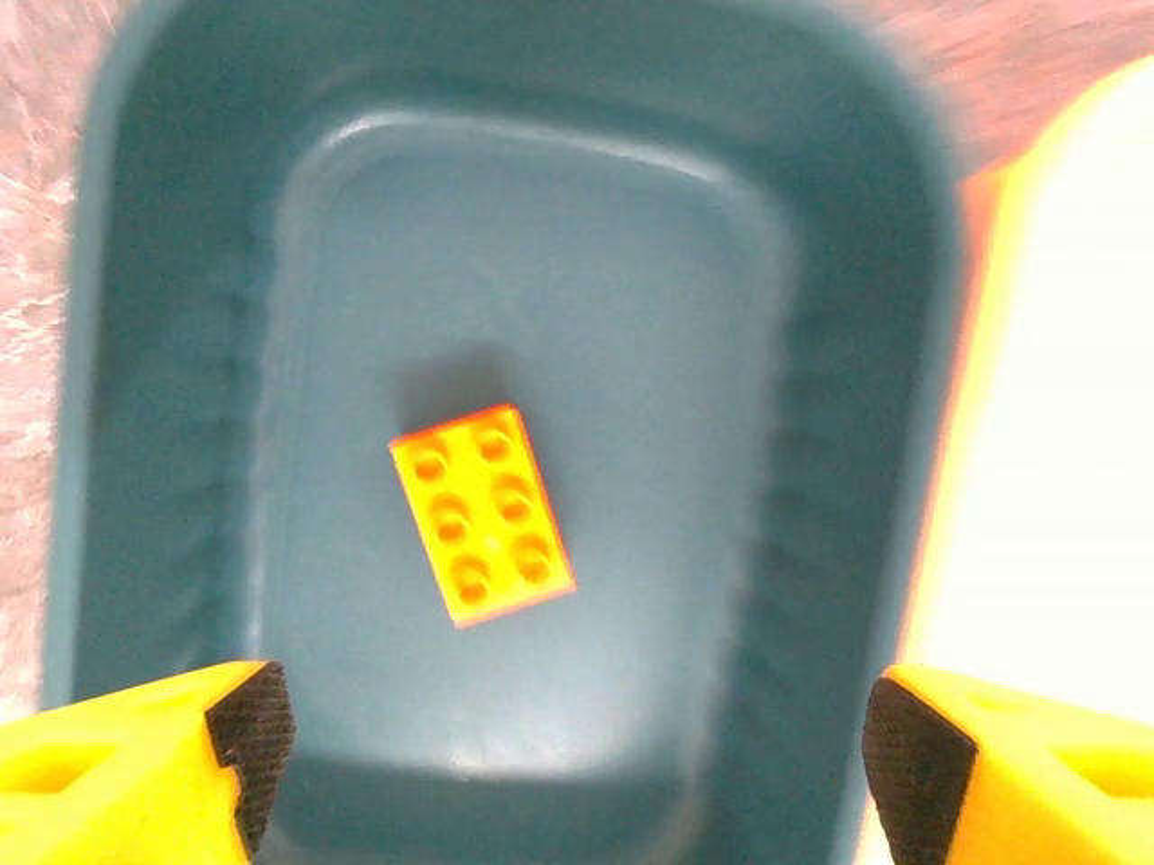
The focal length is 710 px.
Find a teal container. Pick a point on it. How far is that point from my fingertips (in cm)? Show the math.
Where the fingertips would meet: at (577, 696), depth ~ 9.4 cm
Teal container: at (164, 361), depth ~ 14.6 cm
Ahead = object depth - fingertip depth = 14.6 - 9.4 = 5.2 cm
Right of the fingertips ~ -8.5 cm
Down from the fingertips ~ -5.0 cm
Distance = sqrt(ahead**2 + right**2 + down**2) = sqrt(5.2**2 + (-8.5)**2 + (-5.0)**2) = 11.1 cm
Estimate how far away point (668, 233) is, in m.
0.190
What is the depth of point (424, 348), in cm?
18.8
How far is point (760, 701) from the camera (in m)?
0.191
